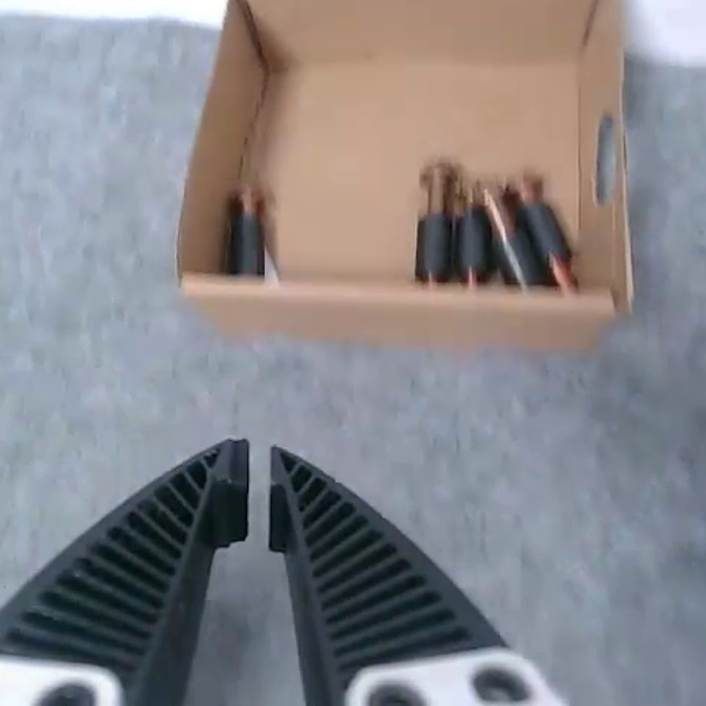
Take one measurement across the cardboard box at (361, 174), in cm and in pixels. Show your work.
Real span ~ 19.7 cm
Endpoints: (189, 174), (624, 174)
Apparent span = 624 - 189 = 435 px
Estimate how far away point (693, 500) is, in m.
0.30
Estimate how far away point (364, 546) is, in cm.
10.6
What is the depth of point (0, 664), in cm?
7.5
